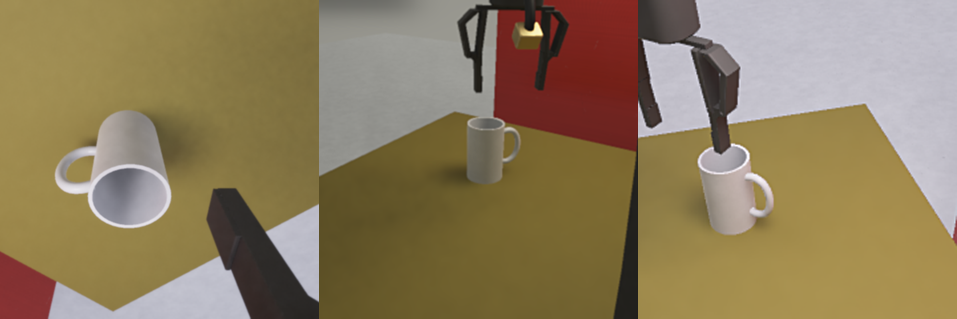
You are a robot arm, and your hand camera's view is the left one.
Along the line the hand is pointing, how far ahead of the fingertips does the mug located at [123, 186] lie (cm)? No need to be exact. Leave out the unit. 14
